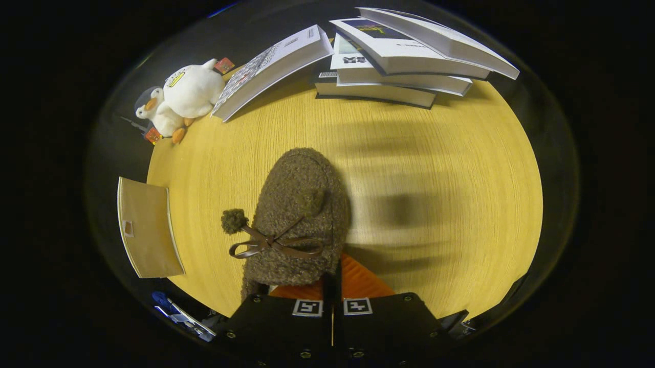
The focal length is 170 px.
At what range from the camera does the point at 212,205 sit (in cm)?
23.7

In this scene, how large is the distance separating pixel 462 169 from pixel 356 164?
0.13 metres

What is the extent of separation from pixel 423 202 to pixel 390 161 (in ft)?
0.21

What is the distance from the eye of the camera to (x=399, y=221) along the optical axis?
16.8 cm

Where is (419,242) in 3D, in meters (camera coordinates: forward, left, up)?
(0.159, -0.096, -0.065)

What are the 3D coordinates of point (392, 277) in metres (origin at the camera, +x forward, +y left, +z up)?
(0.159, -0.068, -0.114)

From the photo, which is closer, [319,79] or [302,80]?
[319,79]

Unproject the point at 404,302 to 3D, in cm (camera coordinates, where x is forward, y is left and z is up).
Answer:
(6.1, -3.7, -6.5)

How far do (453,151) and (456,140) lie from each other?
0.02 meters

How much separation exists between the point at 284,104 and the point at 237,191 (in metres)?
0.17

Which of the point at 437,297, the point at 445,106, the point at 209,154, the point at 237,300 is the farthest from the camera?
the point at 209,154

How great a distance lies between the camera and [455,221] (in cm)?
15.2

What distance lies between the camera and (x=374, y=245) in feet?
0.56

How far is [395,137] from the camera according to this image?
18.1 cm

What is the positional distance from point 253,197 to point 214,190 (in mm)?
95

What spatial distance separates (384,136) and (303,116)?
0.391 feet

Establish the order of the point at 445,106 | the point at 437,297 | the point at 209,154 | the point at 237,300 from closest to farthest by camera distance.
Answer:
the point at 437,297 → the point at 445,106 → the point at 237,300 → the point at 209,154

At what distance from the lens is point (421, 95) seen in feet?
0.51

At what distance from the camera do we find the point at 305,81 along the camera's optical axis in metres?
0.23

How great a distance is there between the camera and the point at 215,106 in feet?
0.74

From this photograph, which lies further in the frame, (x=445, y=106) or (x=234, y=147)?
(x=234, y=147)

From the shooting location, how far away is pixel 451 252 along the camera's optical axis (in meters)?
0.15

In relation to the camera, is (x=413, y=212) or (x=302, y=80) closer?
(x=413, y=212)
